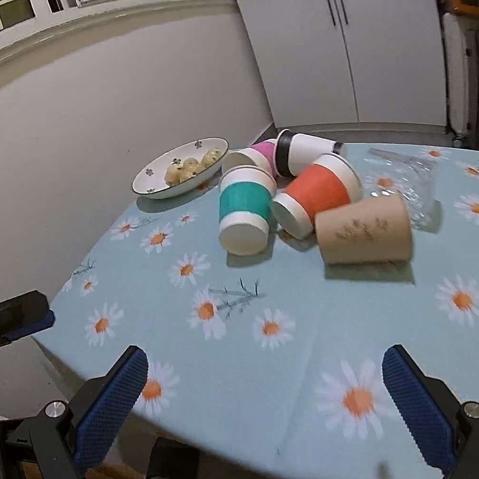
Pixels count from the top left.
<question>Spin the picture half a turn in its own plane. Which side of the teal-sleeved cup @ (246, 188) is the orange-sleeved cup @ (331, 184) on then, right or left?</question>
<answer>left</answer>
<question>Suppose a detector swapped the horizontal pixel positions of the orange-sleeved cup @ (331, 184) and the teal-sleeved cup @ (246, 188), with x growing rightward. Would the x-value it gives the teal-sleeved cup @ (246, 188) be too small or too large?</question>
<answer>too large</answer>
